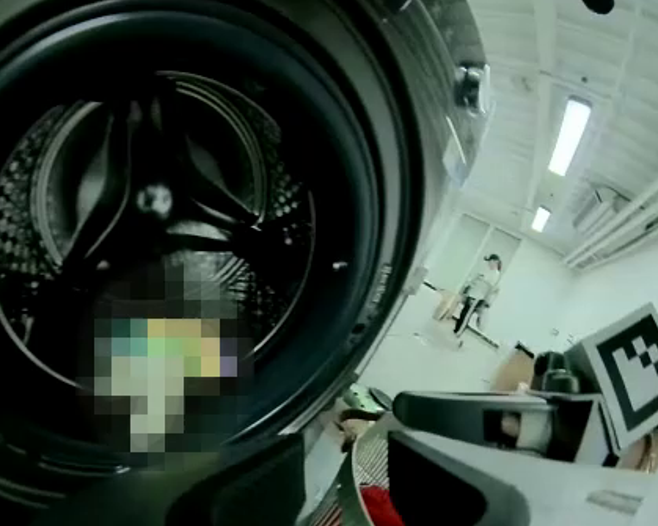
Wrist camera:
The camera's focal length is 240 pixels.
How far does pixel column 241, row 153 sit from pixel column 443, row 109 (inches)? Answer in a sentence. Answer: It comes to 17.1 in.
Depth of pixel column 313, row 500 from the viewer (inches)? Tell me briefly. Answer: Approximately 13.5 in.
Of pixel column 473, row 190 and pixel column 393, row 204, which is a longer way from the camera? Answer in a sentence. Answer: My answer is pixel column 473, row 190.
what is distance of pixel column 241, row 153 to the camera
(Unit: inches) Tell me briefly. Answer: Estimated at 19.7 in.
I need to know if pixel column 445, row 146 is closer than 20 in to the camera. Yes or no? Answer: yes
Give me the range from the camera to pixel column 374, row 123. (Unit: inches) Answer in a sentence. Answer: It's roughly 6.7 in from the lens.
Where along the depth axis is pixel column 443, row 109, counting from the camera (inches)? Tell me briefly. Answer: Roughly 7.6 in.
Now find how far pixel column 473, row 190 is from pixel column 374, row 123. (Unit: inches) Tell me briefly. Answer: Close to 203.2 in.
